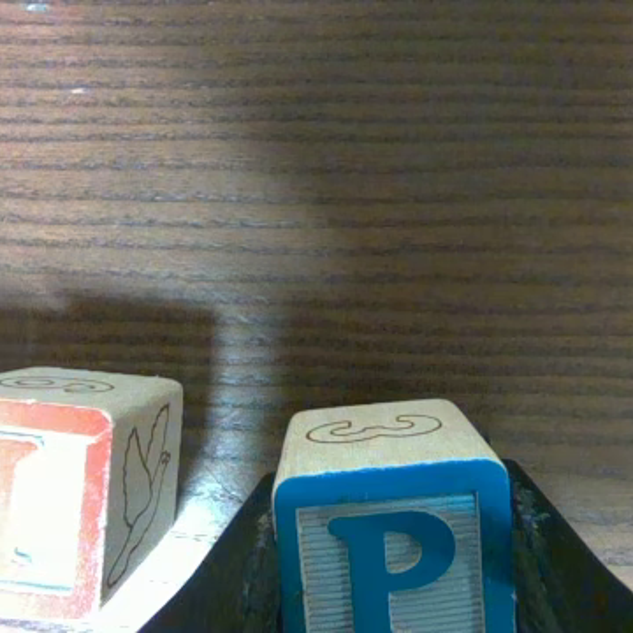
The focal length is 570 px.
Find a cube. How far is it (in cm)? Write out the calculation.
Pixel: (392, 493)
Edge pixels: (275, 521), (511, 513)
Apparent size = sqrt((511 - 275)^2 + (521 - 513)^2) = 236 px
Physical size ≈ 3.0 cm
Depth = focal length * physical size / apparent size = 570 * 3.0 / 236 = 7.2 cm
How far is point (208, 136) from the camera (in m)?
0.107
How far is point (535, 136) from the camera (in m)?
0.107
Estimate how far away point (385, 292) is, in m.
0.108
